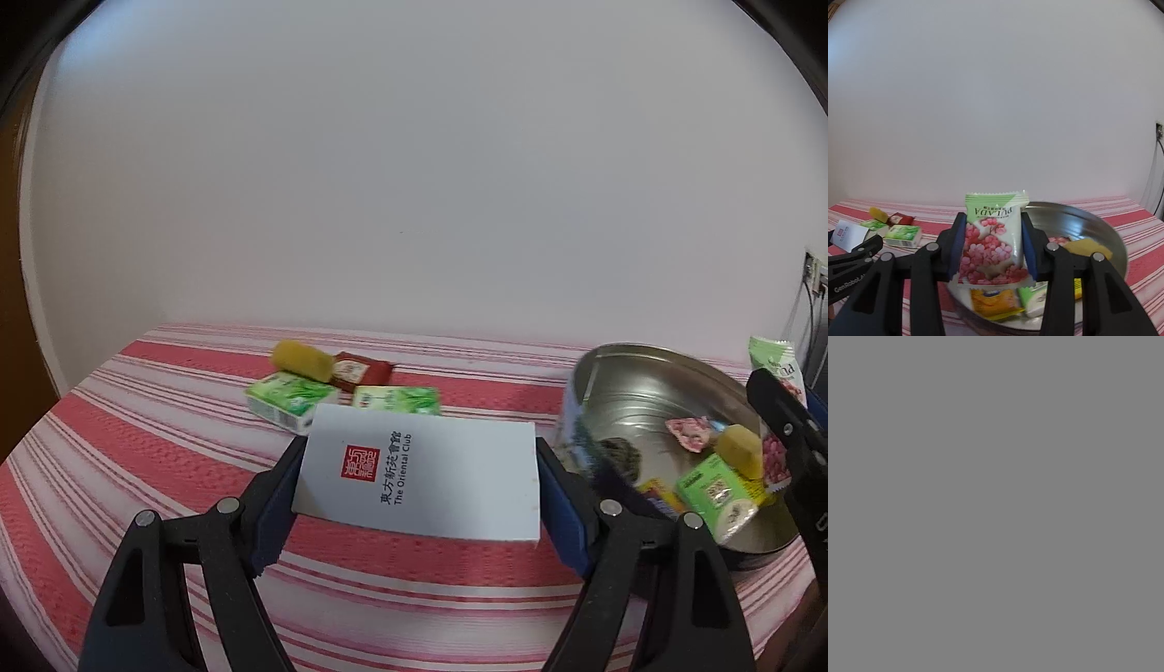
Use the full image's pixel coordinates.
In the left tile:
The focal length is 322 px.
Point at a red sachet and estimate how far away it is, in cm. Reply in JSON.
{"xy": [360, 370], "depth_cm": 30.8}
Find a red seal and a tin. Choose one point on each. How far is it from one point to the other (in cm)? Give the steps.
Red seal: pixel (360, 464), depth ≈ 9.5 cm
Tin: pixel (621, 373), depth ≈ 28.6 cm
Difference in the image plane ≈ 23.3 cm
Depth difference = 28.6 - 9.5 = 19.1 cm
Straight-line distance = sqrt(difference in the image plane^2 + depth difference^2) = sqrt(23.3^2 + 19.1^2) = 30.1 cm
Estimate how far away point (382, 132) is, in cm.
32.3
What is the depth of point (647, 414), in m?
0.267
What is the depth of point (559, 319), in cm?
41.5
